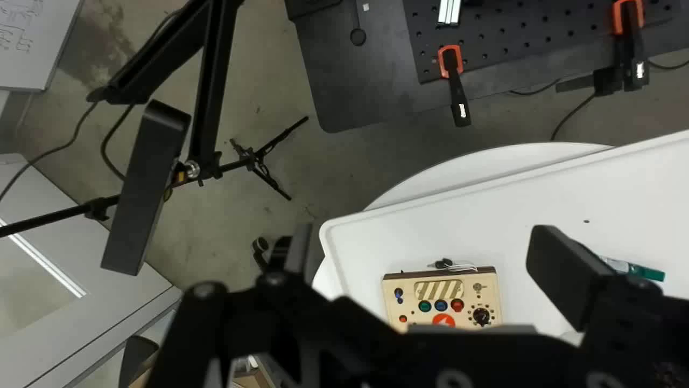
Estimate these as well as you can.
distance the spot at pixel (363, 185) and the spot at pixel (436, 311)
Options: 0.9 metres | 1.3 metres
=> 0.9 metres
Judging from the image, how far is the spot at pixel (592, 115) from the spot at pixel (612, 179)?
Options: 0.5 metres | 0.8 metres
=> 0.8 metres
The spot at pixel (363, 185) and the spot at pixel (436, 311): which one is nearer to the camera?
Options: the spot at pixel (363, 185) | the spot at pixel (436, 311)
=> the spot at pixel (436, 311)
